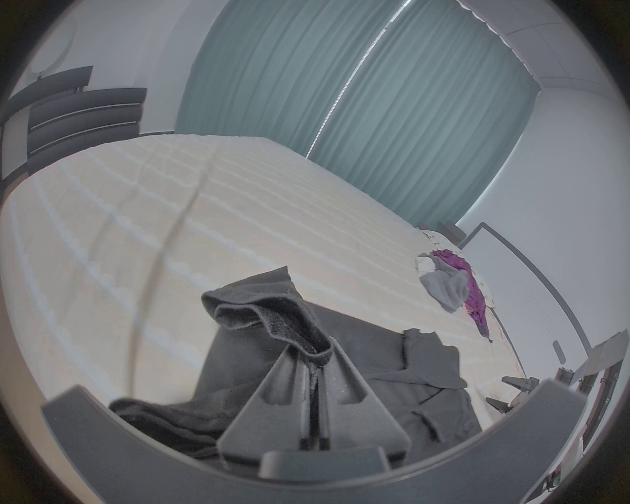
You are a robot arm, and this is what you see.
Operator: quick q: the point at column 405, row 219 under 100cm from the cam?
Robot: no
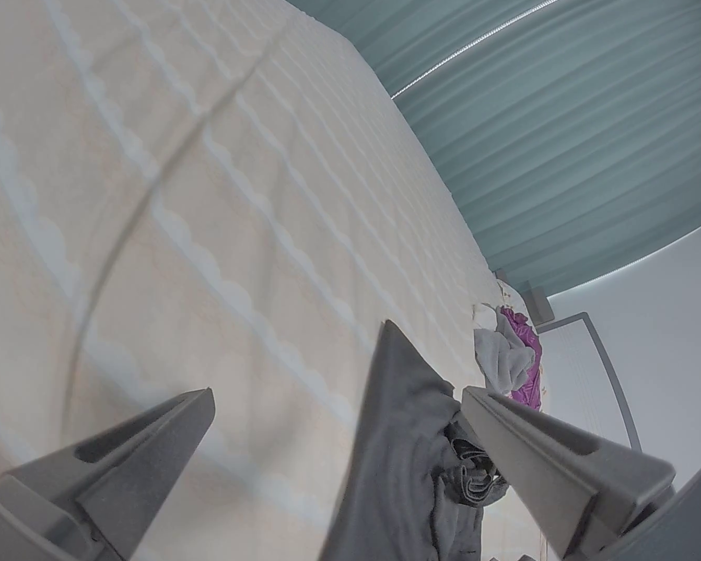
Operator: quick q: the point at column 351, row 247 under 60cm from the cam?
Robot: yes
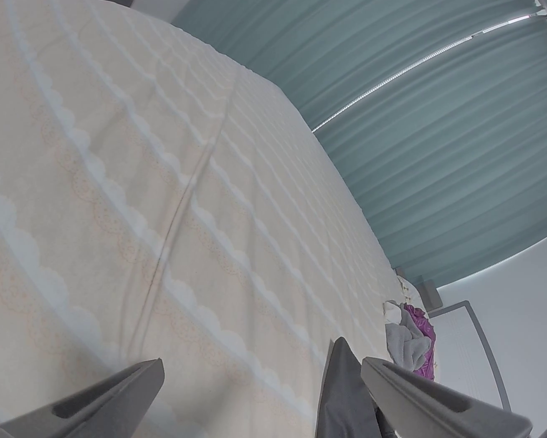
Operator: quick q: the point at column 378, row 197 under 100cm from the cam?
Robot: no
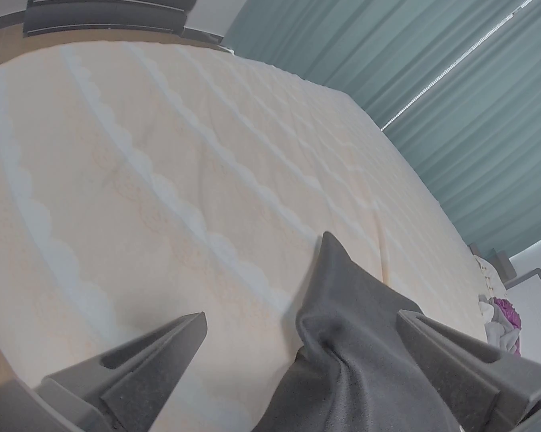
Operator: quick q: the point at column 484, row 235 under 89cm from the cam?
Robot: no
